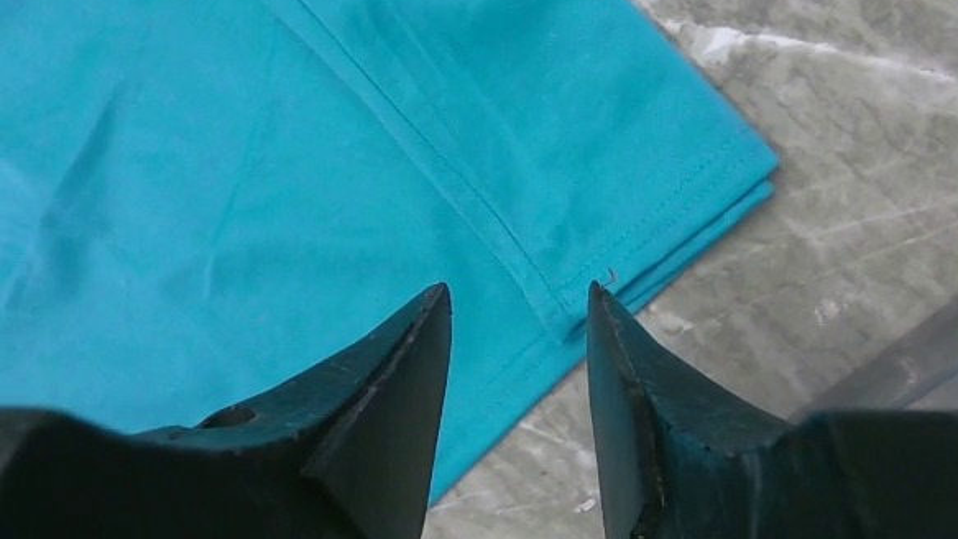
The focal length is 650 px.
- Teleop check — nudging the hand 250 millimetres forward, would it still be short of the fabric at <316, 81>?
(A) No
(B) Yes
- A
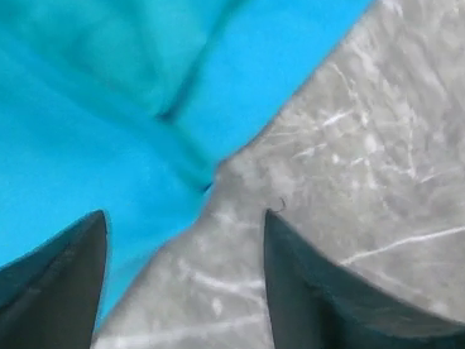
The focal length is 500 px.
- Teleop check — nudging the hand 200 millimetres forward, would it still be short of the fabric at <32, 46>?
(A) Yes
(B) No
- B
